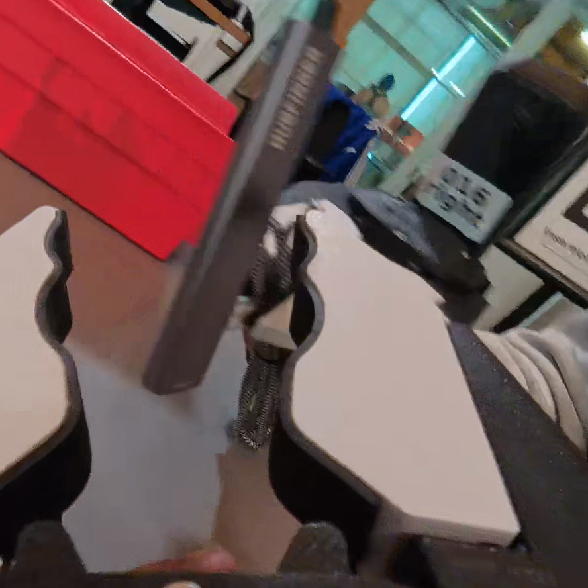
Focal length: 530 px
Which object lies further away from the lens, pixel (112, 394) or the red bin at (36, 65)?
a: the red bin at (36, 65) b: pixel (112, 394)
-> a
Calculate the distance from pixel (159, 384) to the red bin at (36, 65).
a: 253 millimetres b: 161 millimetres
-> a
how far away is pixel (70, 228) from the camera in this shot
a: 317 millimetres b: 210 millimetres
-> a
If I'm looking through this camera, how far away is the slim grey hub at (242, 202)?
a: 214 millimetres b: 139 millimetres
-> b
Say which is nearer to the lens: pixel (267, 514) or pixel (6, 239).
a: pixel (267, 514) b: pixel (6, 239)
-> b
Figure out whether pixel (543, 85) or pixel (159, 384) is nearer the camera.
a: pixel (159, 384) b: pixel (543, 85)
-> a
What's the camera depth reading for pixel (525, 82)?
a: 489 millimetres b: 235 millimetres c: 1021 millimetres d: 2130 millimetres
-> b
